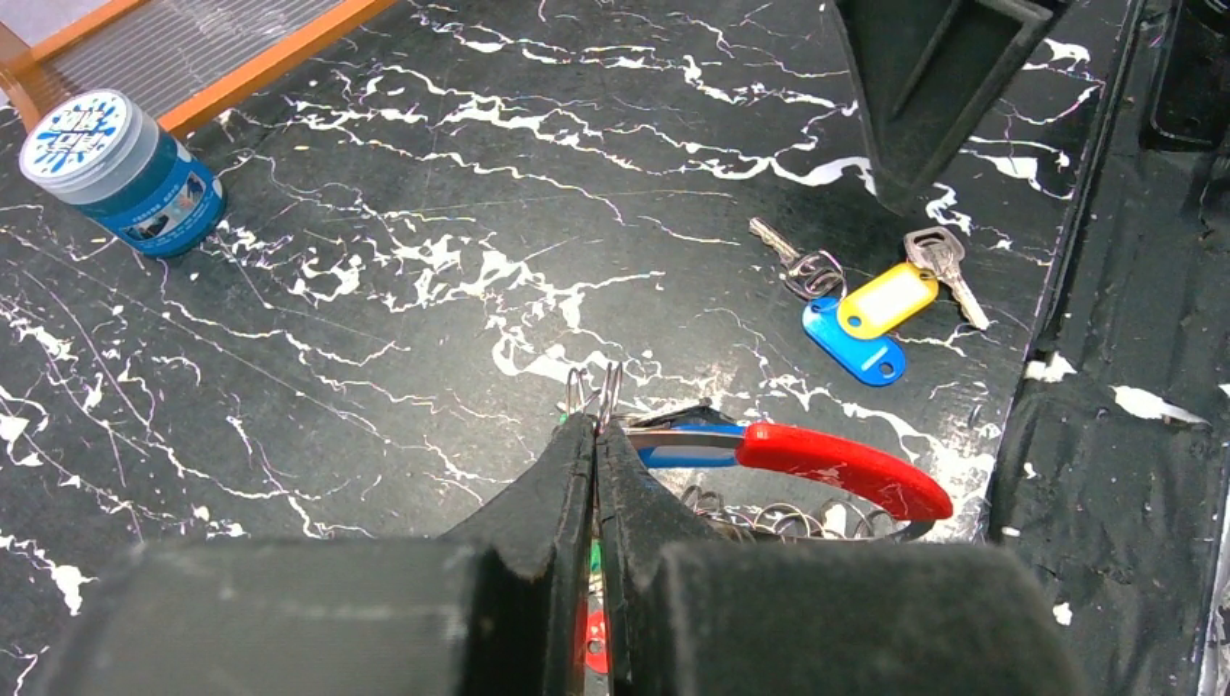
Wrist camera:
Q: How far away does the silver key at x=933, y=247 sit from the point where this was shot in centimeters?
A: 28.1 cm.
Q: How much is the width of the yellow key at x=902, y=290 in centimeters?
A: 2.2 cm.
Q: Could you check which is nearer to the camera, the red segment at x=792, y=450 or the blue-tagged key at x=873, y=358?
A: The red segment.
